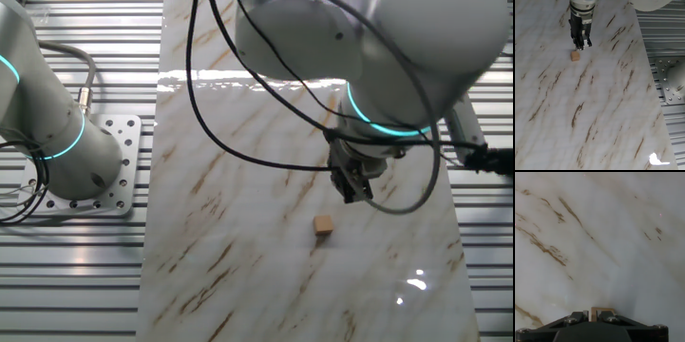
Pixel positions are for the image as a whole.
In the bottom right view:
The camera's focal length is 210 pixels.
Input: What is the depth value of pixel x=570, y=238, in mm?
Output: 284 mm
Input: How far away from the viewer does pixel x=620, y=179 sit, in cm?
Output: 28.2 cm
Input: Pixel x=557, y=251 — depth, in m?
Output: 0.285 m
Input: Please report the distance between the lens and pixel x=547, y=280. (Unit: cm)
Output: 28.7 cm
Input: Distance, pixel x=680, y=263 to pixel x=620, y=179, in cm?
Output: 13.9 cm
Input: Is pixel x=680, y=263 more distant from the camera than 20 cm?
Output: Yes
